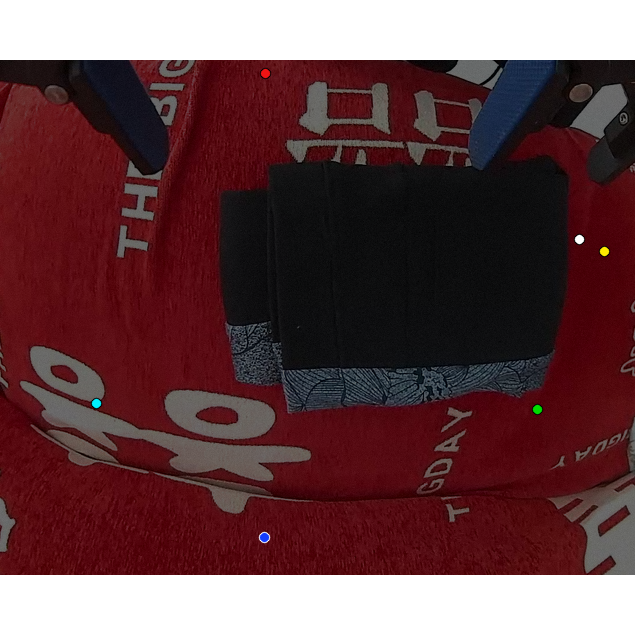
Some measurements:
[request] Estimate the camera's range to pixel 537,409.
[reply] 386 mm from the camera.
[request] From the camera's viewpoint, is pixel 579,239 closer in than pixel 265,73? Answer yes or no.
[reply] no
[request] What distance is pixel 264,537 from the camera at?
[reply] Roughly 311 mm from the viewpoint.
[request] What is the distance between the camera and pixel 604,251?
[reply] About 336 mm.
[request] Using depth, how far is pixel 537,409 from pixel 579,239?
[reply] Somewhere around 218 mm.
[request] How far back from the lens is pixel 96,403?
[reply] The camera is 361 mm from pixel 96,403.
